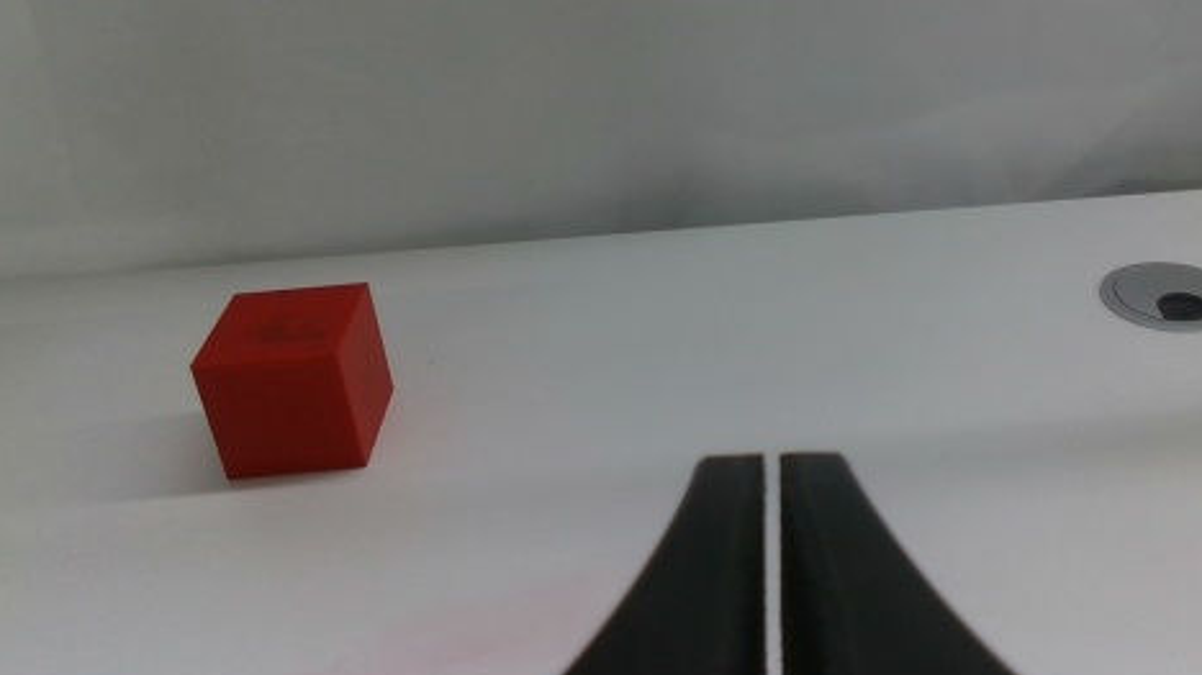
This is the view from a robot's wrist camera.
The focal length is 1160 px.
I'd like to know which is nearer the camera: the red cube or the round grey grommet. the red cube
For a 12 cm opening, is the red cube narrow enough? yes
